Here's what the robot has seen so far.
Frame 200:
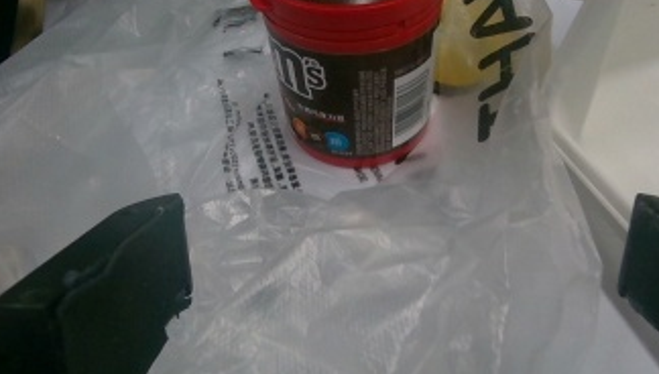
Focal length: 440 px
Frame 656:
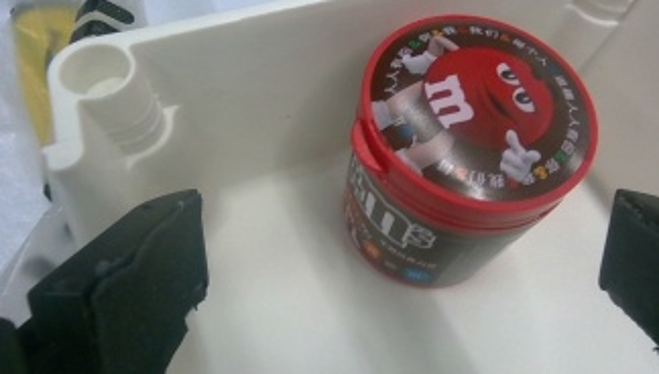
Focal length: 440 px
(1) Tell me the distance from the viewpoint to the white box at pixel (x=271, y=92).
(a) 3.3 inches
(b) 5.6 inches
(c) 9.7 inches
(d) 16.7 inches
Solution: b
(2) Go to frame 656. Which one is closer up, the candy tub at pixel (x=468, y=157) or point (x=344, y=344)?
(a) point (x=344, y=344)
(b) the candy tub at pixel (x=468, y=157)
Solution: b
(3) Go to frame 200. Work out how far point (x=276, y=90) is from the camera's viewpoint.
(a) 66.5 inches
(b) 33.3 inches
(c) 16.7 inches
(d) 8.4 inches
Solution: d
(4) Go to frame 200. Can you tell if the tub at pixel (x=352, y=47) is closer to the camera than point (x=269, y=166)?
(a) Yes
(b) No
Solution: a
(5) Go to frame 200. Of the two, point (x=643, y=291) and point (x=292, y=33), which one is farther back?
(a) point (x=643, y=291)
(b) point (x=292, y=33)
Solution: b
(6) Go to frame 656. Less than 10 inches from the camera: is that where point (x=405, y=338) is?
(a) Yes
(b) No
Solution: a
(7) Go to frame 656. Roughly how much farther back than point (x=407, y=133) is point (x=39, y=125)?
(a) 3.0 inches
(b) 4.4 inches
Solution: a
